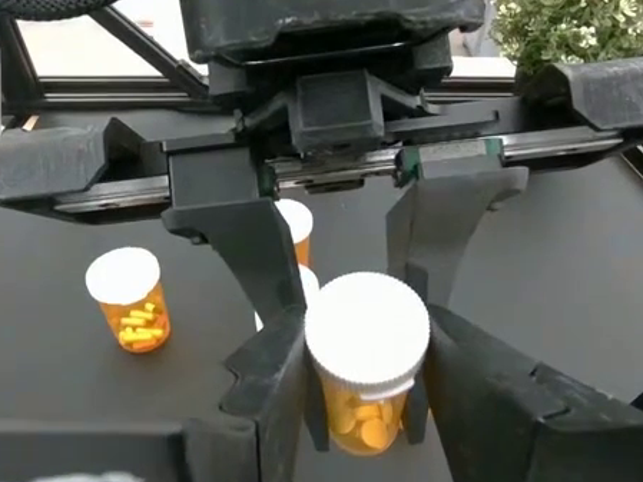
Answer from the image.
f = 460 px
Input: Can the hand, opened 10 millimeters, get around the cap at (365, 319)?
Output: No.
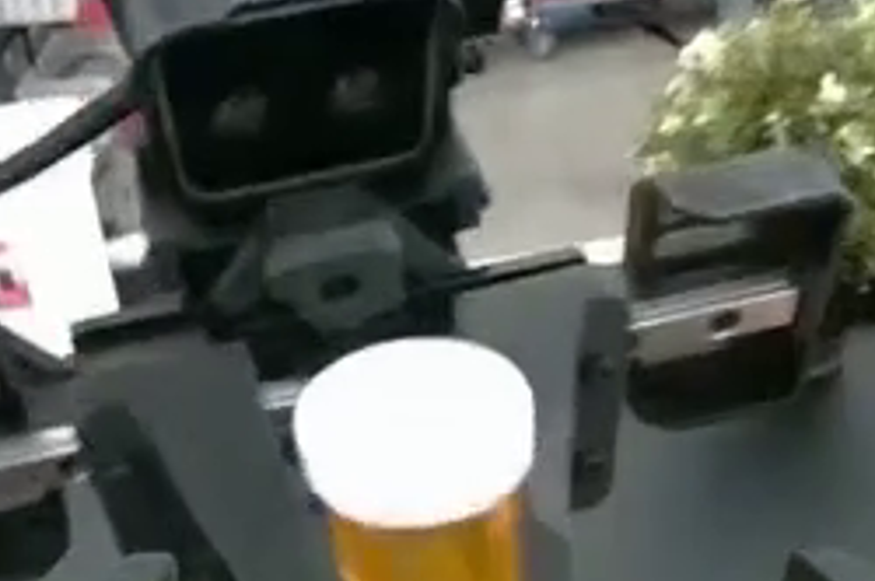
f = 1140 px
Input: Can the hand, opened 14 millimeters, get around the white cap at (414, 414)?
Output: No.
